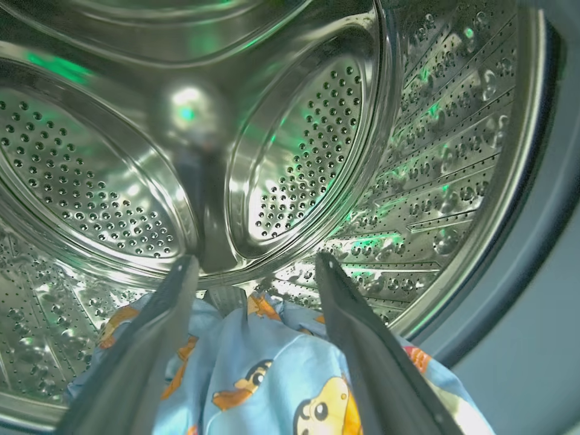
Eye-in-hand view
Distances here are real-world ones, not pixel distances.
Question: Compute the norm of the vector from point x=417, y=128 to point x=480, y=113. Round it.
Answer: I get 7 centimeters.

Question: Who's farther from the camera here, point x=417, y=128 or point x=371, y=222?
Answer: Point x=371, y=222 is further.

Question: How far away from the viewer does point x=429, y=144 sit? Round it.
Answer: It's about 33 centimeters away.

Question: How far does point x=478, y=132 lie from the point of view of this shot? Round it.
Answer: Roughly 28 centimeters.

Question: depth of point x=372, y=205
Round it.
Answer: Close to 41 centimeters.

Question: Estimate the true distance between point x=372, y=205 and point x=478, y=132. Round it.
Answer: About 15 centimeters apart.

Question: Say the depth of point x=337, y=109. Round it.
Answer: Looks like 39 centimeters.

